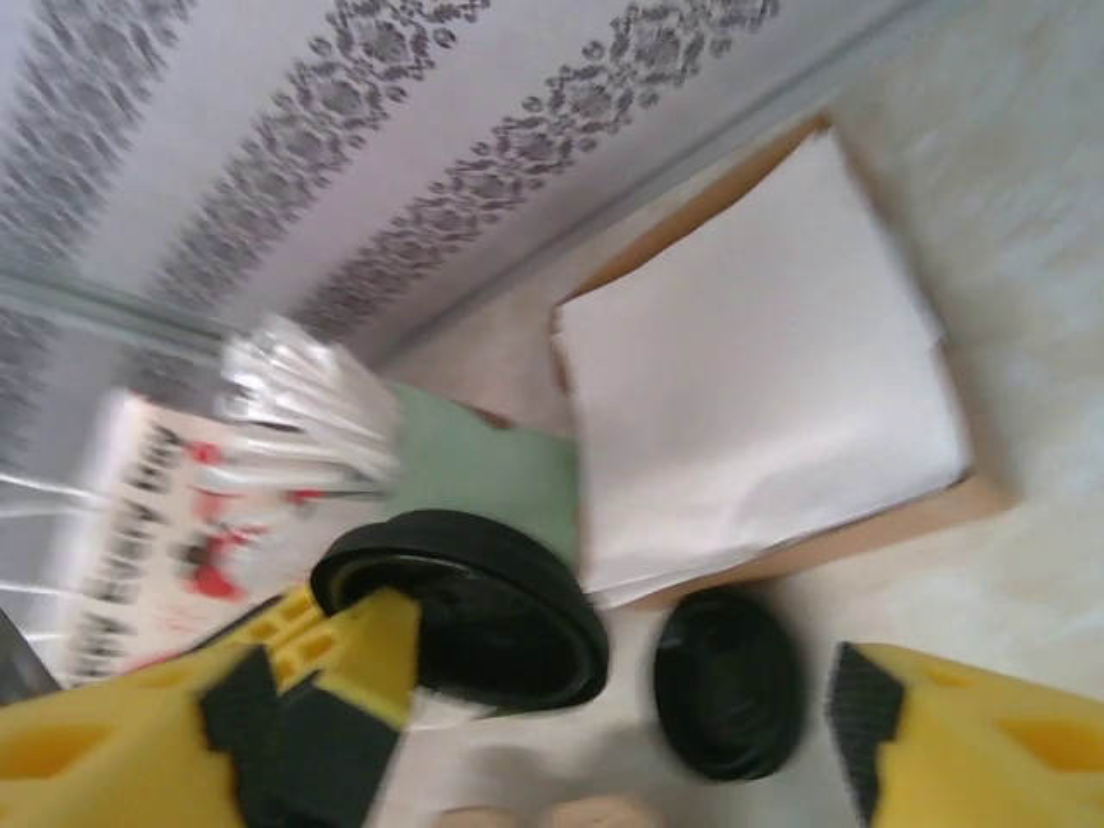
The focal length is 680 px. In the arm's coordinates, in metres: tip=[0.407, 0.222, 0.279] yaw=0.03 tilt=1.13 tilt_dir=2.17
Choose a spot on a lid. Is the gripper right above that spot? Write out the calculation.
Lid: at (727, 671)
Where the gripper would land: (1083, 702)
Offset right in the picture ≈ -0.144 m
Offset up in the picture ≈ 0.017 m
Picture right, in the arm's axes = (cos(yaw), sin(yaw)) = (cos(0.03), sin(0.03)) = (1.000, 0.030)
Picture up, in the arm's axes = (-sin(yaw), cos(yaw)) = (-0.030, 1.000)
Move = offset right * picture right + offset up * picture up = -0.144 * (1.000, 0.030) + 0.017 * (-0.030, 1.000) = (-0.145, 0.013) m
Target = tip + move = (0.407, 0.222) + (-0.145, 0.013) = (0.262, 0.235) m
Length of the move = sqrt((-0.145)^2 + 0.013^2) = 0.146 m
Lined up (within 0.02 m)? 0.146 >= 0.02, so no
